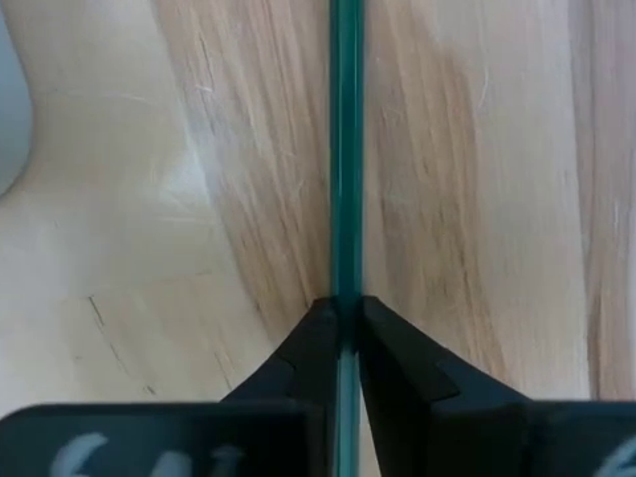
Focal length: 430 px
Give the depth of the spot at 171,158 relative to the camera. Answer in millimetres. Leave out the unit. 98
If I drew a straight line from the spot at 395,113 to the spot at 513,317, how long would it be? Answer in millimetres. Leave out the unit. 59
What's the distance between the spot at 166,391 and the spot at 306,322? Answer in millimetres. Leave out the unit. 48
Please report the distance between the lens and the spot at 513,317. Answer in millimetres. Leave out the unit. 109
Tell me the distance from the viewpoint to the spot at 191,343. Answer in millimetres. Leave out the unit. 108
Check if the spot at 306,322 is closer to camera than the spot at 166,391. Yes.
